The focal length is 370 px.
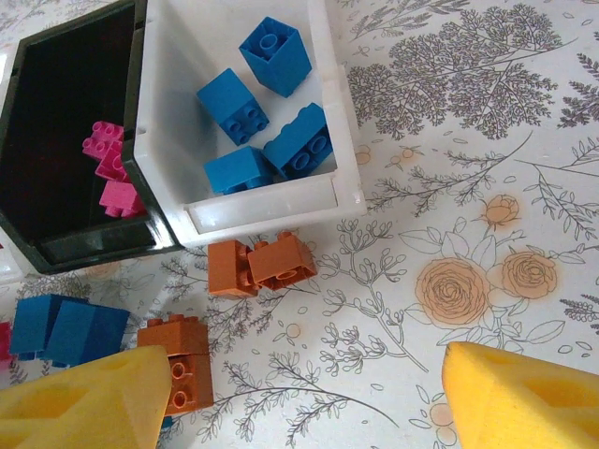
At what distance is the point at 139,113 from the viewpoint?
0.711ft

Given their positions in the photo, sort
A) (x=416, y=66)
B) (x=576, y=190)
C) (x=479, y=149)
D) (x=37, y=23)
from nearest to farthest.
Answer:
(x=576, y=190), (x=479, y=149), (x=416, y=66), (x=37, y=23)

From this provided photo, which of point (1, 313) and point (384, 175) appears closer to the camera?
point (384, 175)

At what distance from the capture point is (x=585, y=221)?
0.198 m

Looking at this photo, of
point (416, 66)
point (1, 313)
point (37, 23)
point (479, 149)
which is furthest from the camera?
point (37, 23)

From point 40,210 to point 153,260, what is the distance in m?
0.088

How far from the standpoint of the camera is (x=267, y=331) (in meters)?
0.233

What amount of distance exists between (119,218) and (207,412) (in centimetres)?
16.4

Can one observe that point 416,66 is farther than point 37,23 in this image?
No

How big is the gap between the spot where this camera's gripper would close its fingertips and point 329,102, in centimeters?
13.0

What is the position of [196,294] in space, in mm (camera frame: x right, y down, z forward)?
(-75, 49, 257)

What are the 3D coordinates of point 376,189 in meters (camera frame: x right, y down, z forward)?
(0.049, -0.023, 0.241)

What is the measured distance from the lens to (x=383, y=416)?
19.8 centimetres

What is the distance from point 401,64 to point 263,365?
230mm

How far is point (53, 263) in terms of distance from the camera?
0.854ft

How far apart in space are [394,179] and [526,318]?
110 mm

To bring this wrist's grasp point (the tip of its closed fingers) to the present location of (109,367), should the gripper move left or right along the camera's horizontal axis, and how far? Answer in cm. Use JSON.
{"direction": "left", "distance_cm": 4.3}

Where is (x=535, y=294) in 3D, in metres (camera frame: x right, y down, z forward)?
(0.126, 0.038, 0.195)

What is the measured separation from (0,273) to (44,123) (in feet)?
0.392

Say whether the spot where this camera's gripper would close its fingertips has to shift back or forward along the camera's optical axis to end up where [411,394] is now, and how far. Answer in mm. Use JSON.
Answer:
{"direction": "forward", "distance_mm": 104}

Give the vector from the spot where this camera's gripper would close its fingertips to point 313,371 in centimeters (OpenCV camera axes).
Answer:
(0.5, 5.2, 12.4)

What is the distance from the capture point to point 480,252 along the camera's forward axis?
21.0 centimetres

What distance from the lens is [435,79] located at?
254mm

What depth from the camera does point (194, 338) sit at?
0.228 m

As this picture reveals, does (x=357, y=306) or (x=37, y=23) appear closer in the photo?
(x=357, y=306)

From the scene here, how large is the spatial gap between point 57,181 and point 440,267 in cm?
28.8

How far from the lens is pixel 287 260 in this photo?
210 mm
